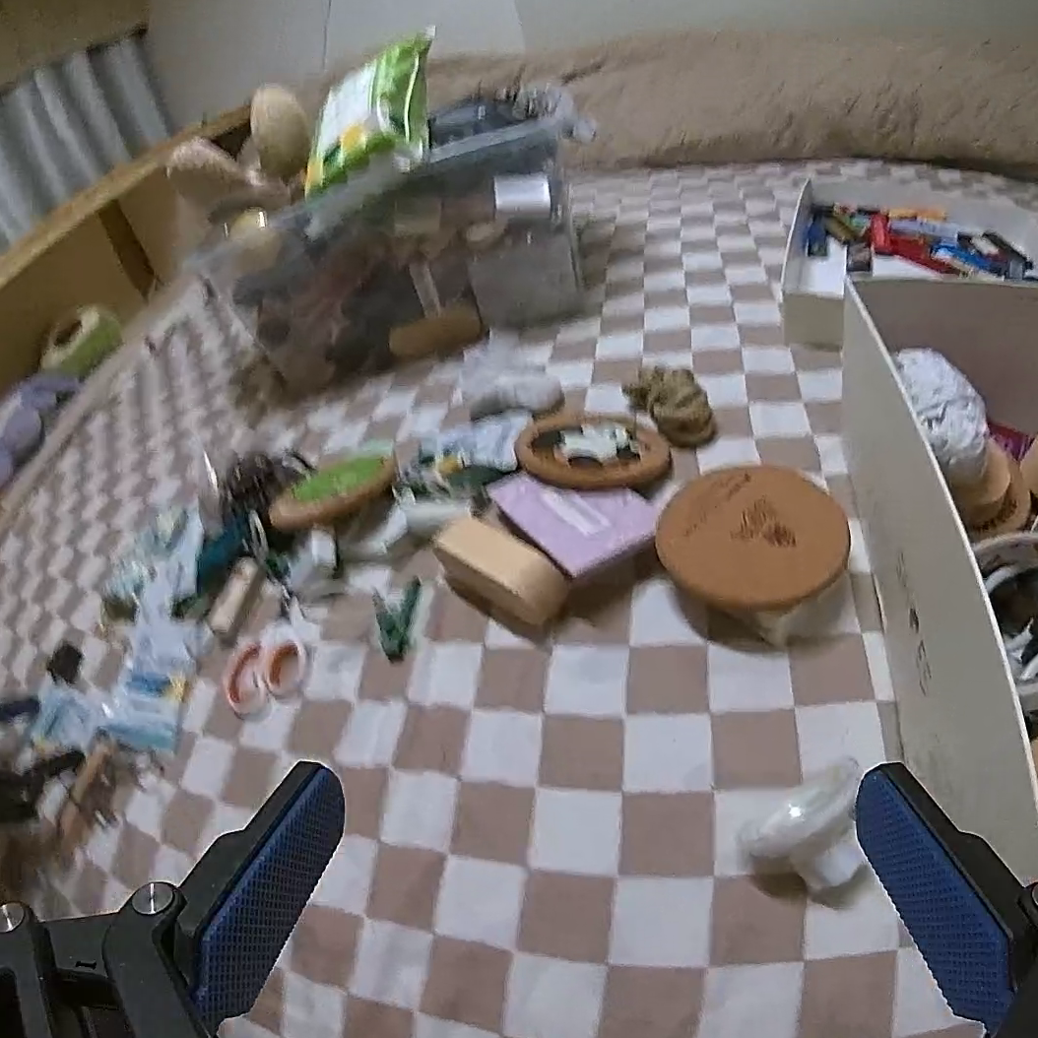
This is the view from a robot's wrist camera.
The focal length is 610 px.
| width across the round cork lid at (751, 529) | 0.095m |
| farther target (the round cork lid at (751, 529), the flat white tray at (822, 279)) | the flat white tray |
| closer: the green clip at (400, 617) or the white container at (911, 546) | the white container |
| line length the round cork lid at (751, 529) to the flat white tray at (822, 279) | 0.354m |
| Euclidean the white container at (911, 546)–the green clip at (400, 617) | 0.267m |
